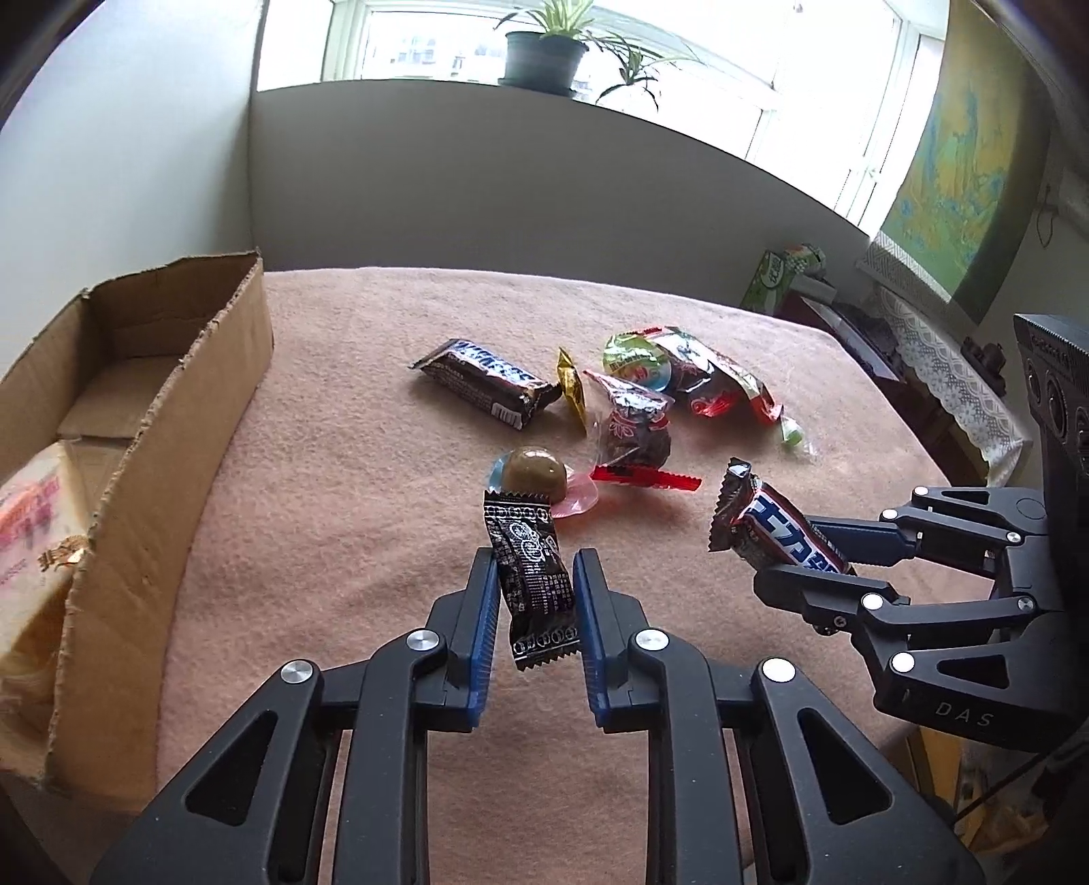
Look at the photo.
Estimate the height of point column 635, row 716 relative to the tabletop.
Point column 635, row 716 is 0.07 m above the tabletop.
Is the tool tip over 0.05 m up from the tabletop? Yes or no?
no
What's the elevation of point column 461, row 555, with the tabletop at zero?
Relative to the tabletop, the height of point column 461, row 555 is 0.00 m.
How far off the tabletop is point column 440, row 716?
Measured up from the tabletop, point column 440, row 716 is at 0.06 m.
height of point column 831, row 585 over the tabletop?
Relative to the tabletop, the height of point column 831, row 585 is 0.05 m.
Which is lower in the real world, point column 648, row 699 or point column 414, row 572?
The one that's lower is point column 414, row 572.
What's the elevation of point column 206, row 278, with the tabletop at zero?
Measured up from the tabletop, point column 206, row 278 is at 0.05 m.
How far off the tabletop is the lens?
The lens's height over the tabletop is 0.14 m.
